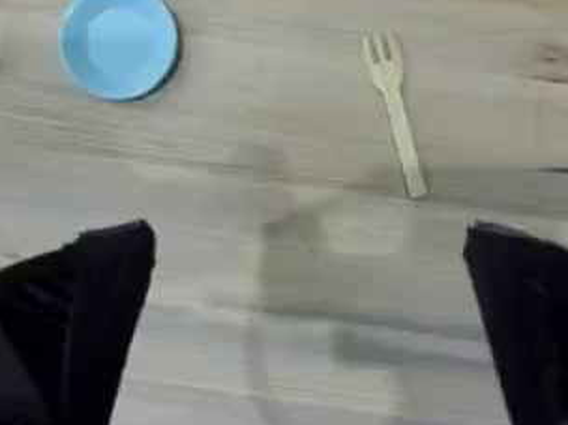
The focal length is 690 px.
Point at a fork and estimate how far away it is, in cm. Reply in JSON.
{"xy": [396, 107], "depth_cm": 46.4}
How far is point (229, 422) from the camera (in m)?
0.465
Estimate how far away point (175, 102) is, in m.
0.468
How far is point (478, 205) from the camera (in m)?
0.467
